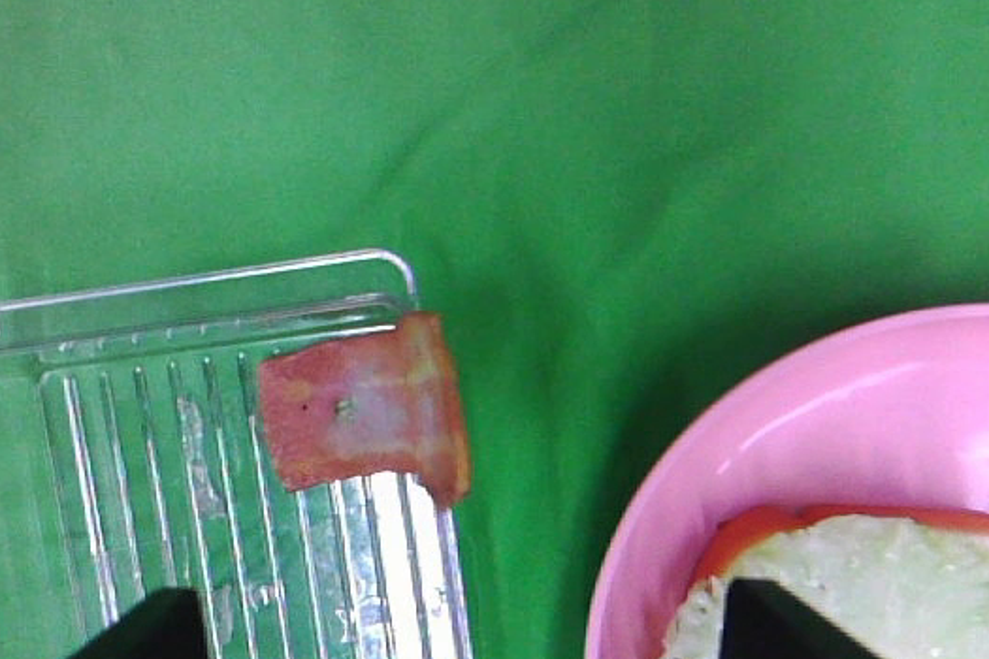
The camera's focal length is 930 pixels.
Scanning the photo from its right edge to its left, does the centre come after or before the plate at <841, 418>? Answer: after
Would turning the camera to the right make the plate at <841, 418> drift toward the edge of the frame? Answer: no
